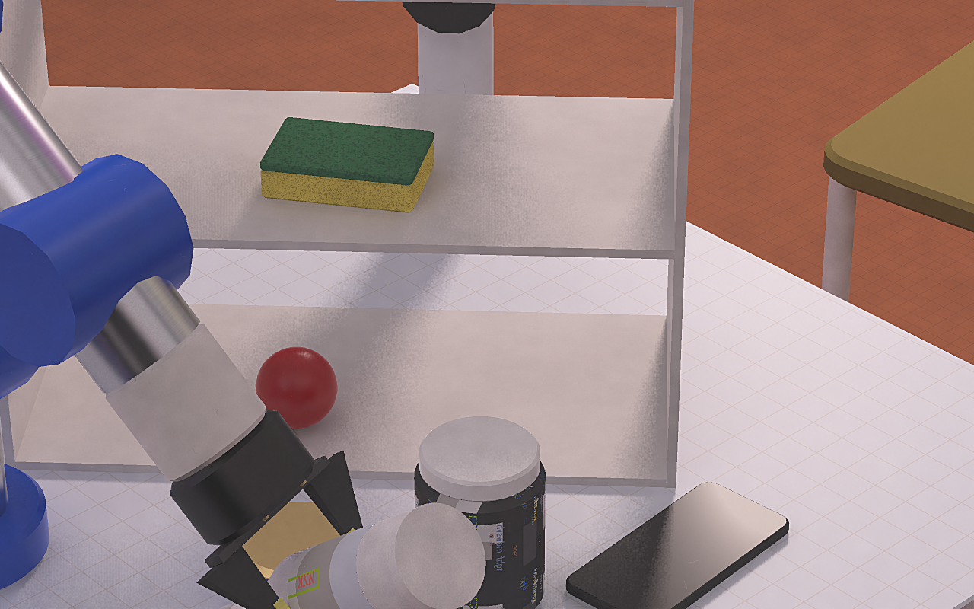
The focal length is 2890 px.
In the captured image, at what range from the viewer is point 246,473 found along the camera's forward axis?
1.637 m

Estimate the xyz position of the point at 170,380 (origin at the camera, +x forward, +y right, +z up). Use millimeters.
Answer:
(1622, -178, -42)

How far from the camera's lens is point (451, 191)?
1929 mm

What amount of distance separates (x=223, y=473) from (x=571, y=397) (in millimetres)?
462

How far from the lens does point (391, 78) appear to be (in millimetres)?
3946

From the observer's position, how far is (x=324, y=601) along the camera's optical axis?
5.361ft

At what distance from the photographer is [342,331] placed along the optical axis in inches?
83.39

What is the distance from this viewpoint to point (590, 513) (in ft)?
6.350

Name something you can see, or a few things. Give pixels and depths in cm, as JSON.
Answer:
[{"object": "jar", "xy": [494, 501], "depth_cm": 177.8}, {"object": "ball", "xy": [297, 386], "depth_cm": 197.5}]

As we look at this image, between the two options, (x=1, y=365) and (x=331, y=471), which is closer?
(x=331, y=471)

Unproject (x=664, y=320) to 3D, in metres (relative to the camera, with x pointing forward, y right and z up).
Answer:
(2.130, 0.131, -0.012)

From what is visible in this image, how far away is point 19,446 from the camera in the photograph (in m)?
1.991

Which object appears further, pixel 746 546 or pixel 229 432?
pixel 746 546

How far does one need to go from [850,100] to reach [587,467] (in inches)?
78.72

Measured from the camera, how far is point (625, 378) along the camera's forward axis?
2.063 meters

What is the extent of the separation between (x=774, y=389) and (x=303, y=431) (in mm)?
338

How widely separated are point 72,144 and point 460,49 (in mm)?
355

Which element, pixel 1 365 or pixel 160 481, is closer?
pixel 1 365
